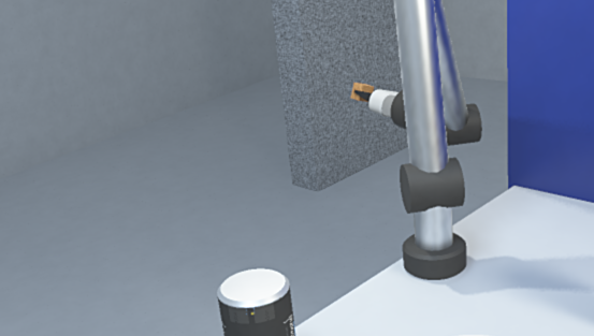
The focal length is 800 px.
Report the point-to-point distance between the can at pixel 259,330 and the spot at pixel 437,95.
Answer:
Roughly 36.5 cm.
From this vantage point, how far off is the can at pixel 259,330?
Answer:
Roughly 79.1 cm.
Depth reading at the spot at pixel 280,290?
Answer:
Roughly 79.8 cm.
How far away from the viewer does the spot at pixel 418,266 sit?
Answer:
Roughly 99.8 cm.
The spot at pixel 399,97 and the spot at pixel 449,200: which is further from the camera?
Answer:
The spot at pixel 399,97.
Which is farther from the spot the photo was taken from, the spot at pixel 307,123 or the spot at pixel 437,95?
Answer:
The spot at pixel 307,123.
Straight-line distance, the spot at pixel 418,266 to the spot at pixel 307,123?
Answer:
Roughly 200.4 cm.
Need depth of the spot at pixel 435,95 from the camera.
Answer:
Roughly 95.6 cm.
